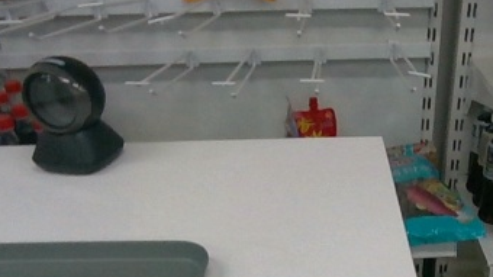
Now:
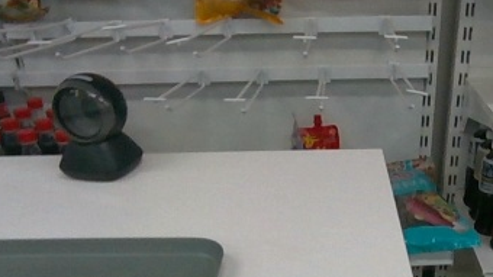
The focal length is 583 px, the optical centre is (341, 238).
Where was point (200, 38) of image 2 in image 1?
[187, 16]
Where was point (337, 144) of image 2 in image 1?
[333, 128]
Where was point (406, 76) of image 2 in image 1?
[407, 55]
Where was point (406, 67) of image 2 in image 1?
[407, 46]
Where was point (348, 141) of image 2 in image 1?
[346, 125]
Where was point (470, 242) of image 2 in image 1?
[475, 234]
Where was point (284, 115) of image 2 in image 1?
[278, 98]
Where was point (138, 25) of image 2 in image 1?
[121, 2]
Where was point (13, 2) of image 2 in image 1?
out of view
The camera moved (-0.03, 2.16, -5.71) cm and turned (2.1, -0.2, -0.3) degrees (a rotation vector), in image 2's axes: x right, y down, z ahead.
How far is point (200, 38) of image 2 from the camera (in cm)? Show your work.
In image 1: (187, 16)
Lens distortion: small
With the camera's turn undone = (187, 16) rotated by (-2.1, 0.2, 0.3) degrees = (192, 40)
Shift in x = 192 - 200 = -8 px, too small to triangulate
Depth ~ 120.0 cm
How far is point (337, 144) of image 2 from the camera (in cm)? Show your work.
In image 1: (333, 128)
Lens distortion: small
With the camera's turn undone = (333, 128) rotated by (-2.1, 0.2, 0.3) degrees = (336, 150)
Shift in y = 150 - 144 = 6 px, too small to triangulate
Depth ~ 127.9 cm
